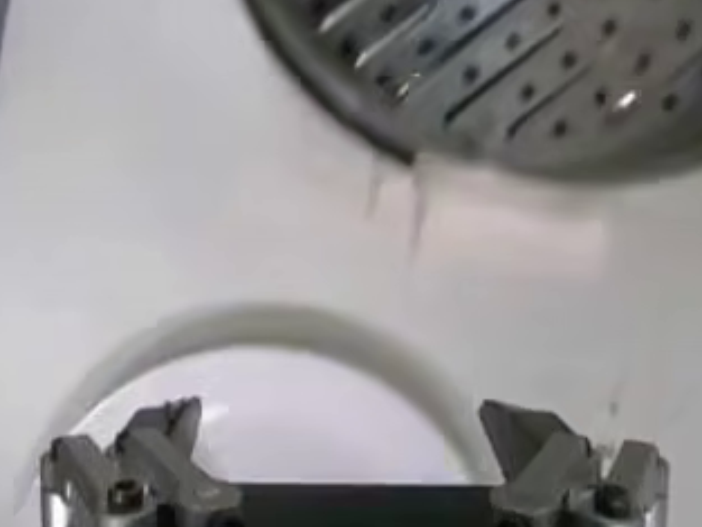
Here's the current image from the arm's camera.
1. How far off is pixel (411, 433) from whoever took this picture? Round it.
0.48 metres
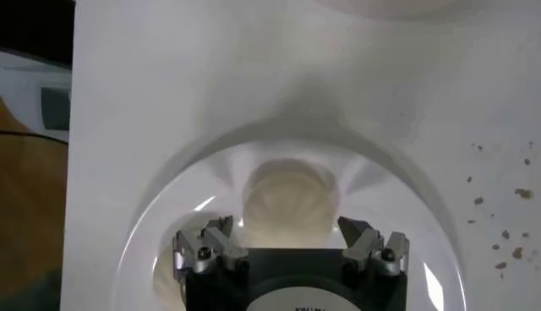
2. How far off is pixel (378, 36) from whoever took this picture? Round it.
0.26 metres
